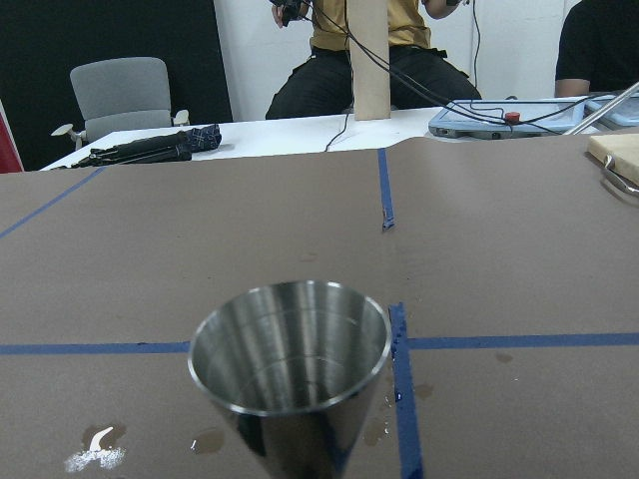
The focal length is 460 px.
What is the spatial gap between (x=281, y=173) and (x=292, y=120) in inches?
29.73

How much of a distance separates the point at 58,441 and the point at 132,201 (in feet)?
1.148

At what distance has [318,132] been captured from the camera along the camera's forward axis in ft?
3.787

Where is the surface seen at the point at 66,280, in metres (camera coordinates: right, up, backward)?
(-0.214, -0.033, -0.391)

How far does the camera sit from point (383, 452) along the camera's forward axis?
0.215m

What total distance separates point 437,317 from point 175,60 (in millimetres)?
2299

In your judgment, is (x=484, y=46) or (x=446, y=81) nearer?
(x=446, y=81)

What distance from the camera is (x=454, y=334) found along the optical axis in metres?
0.283

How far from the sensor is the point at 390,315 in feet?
1.001

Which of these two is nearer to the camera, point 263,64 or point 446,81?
point 446,81

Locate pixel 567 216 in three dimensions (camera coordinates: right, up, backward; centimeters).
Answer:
(21.6, 2.3, -40.4)

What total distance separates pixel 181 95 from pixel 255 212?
2072 mm

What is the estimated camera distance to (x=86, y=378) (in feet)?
0.919

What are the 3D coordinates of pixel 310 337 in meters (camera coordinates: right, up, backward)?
(-0.003, -0.028, -0.135)

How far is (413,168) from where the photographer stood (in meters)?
0.548

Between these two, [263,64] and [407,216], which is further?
[263,64]

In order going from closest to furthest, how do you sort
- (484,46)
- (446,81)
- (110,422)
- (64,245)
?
(110,422) → (64,245) → (446,81) → (484,46)

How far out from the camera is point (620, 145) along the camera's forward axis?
0.498 meters

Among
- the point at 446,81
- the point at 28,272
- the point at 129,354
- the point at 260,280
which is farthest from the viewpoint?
the point at 446,81

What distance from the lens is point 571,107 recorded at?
3.252 ft

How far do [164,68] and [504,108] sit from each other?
1.731m

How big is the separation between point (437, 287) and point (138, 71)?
2.256 m

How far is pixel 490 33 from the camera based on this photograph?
7.429 feet
